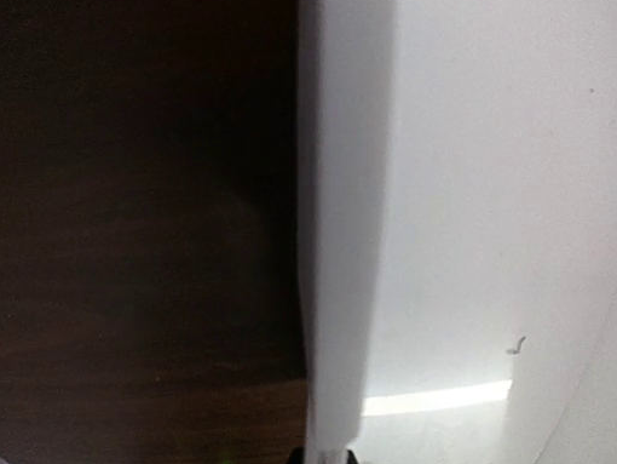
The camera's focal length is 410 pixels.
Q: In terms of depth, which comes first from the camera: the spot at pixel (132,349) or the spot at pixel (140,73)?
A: The spot at pixel (140,73)
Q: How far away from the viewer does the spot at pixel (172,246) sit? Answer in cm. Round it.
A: ~11cm
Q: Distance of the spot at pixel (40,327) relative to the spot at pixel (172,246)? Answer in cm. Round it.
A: ~7cm
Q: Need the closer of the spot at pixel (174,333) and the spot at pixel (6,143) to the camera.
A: The spot at pixel (6,143)
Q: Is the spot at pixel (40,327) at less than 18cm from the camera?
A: Yes
